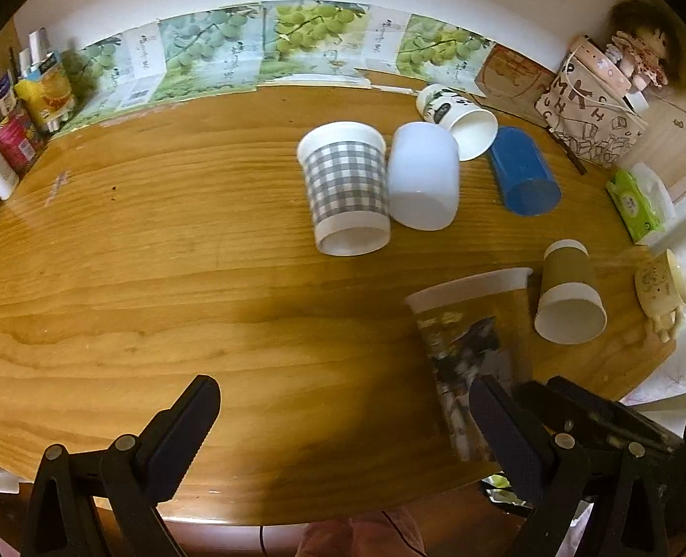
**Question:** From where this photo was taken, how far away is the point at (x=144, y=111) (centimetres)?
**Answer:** The depth is 28.1 centimetres.

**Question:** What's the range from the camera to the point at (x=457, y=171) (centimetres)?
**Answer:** It's roughly 23.7 centimetres from the lens.

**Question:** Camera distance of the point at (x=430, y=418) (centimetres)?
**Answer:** About 19.2 centimetres.

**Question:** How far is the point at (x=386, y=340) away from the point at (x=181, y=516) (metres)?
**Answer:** Around 0.202 metres.

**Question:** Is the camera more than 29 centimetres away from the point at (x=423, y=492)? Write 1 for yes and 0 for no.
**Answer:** 0

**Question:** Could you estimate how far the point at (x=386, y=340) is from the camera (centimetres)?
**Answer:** Around 21.1 centimetres.

